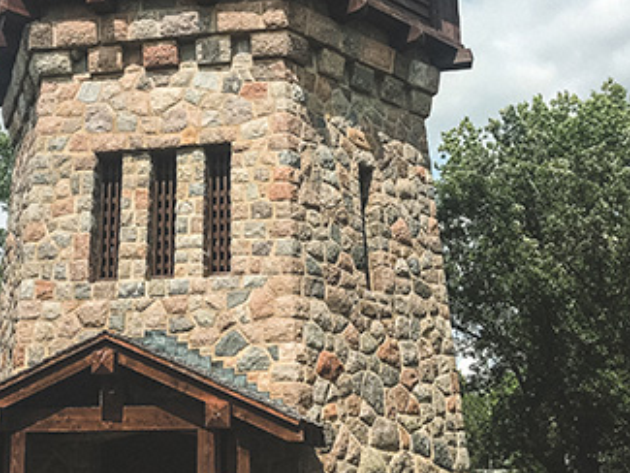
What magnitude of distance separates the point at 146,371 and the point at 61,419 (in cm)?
118

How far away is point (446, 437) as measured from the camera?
42.2 feet

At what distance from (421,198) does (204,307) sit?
4.19 metres

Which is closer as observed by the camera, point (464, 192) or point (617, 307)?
point (617, 307)

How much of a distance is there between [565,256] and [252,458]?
7.94 metres

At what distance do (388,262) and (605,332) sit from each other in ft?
16.4

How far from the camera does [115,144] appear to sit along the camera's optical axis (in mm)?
11924

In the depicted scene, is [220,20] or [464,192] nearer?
[220,20]

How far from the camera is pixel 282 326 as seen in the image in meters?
11.0

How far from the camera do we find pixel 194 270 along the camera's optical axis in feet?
37.4

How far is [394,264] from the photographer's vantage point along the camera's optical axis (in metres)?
12.8

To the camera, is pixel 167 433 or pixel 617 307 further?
pixel 617 307

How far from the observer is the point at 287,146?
11.6 meters

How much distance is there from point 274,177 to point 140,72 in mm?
2454

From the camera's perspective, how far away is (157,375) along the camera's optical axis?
939 centimetres

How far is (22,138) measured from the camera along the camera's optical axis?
1397 centimetres

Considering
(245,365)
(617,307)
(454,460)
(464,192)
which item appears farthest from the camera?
(464,192)

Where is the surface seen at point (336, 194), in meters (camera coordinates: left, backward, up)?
(-0.27, -12.12, 0.57)

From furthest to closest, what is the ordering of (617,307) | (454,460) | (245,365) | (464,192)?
(464,192) > (617,307) > (454,460) > (245,365)

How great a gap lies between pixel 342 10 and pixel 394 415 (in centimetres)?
553

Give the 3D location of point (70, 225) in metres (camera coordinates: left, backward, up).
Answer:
(3.25, -11.79, 0.14)

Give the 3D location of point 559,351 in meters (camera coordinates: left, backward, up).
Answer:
(-4.24, -16.51, -1.99)

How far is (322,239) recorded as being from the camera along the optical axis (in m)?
11.7
